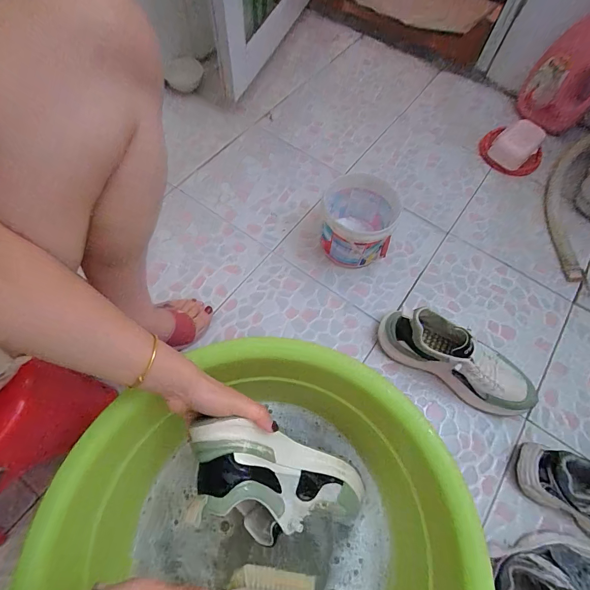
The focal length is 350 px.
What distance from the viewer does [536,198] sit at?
867 millimetres

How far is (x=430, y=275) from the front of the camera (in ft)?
2.48

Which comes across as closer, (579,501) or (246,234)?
(579,501)

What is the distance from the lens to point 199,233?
30.16 inches

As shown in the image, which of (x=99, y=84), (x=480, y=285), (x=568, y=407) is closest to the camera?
(x=99, y=84)

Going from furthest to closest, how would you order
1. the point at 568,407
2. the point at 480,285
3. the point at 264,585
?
the point at 480,285
the point at 568,407
the point at 264,585

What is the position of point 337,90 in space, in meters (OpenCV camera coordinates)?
(0.127, -0.608, 1.031)

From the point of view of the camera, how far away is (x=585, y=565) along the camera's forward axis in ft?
1.65

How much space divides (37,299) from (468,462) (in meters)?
0.66

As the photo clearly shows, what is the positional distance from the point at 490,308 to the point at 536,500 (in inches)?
13.63

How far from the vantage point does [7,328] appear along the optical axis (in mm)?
282

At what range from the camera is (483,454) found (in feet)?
1.98

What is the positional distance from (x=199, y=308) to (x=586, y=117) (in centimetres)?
106.5

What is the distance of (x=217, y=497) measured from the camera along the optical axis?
1.265 ft

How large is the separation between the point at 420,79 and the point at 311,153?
0.47 m

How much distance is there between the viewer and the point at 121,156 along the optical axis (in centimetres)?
32.1

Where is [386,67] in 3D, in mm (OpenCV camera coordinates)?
(263, -655, 1002)

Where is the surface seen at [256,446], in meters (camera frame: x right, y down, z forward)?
(-0.046, 0.182, 0.418)

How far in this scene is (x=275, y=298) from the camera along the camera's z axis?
71.6 centimetres

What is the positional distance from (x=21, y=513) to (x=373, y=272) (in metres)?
0.74

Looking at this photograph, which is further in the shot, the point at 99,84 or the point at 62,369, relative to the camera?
the point at 62,369

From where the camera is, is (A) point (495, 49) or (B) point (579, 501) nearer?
(B) point (579, 501)

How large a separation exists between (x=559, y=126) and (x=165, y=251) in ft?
3.46
